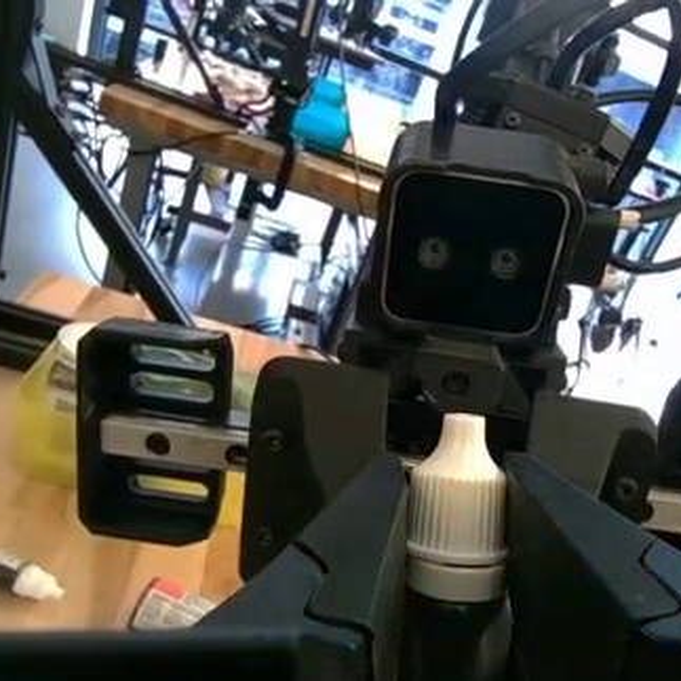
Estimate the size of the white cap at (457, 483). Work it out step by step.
Actual span ≈ 2.1 cm
Edges: (457, 414), (457, 563)
Span in pixels = 563 − 414 = 149 px
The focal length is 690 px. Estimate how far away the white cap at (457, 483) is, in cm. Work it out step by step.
Depth = focal length × actual span ÷ span in pixels = 690 × 2.1 ÷ 149 = 9.7 cm
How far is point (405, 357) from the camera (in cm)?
17.7
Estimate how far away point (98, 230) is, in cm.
52.4
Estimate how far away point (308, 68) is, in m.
1.61
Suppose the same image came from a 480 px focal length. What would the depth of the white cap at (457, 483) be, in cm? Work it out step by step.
Depth = focal length × actual span ÷ span in pixels = 480 × 2.1 ÷ 149 = 6.8 cm
